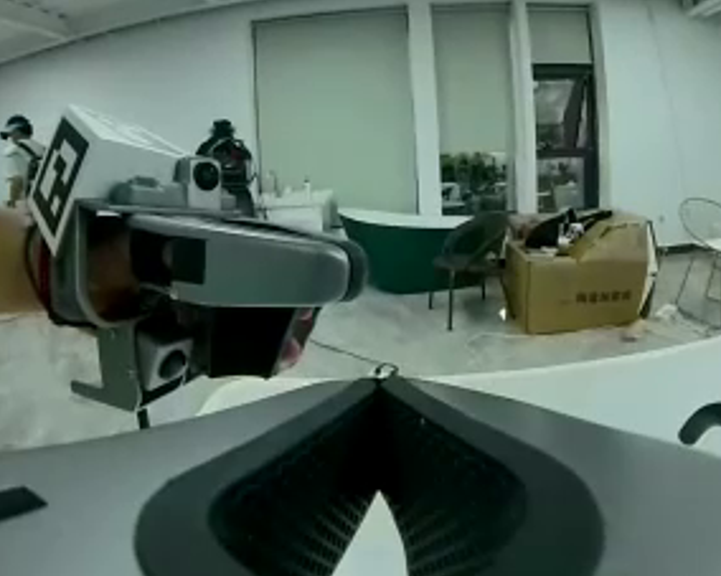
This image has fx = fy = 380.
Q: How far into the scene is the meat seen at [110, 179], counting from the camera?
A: The camera can't see the meat from here.
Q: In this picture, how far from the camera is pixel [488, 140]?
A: approximately 340 cm
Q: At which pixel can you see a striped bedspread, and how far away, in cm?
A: I'd need a view that shows the striped bedspread, and this one doesn't.
